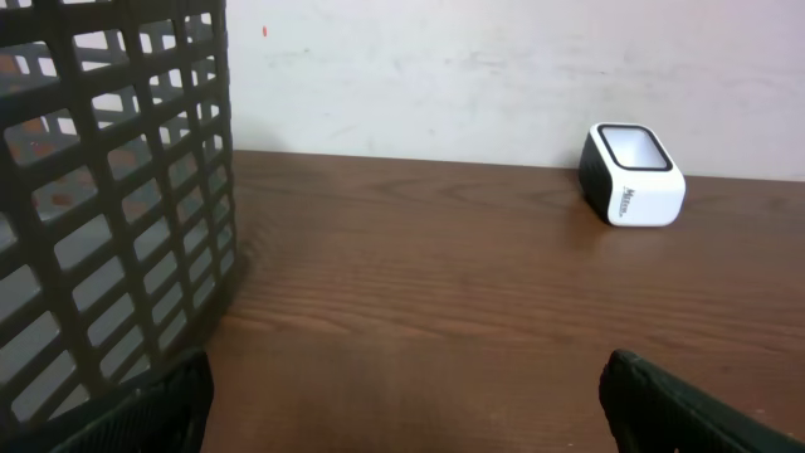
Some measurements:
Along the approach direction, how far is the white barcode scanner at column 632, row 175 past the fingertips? 34.8cm.
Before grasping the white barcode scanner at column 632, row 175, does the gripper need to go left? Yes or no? No.
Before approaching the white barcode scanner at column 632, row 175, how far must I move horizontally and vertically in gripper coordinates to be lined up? Right by 24.4cm, down by 7.0cm.
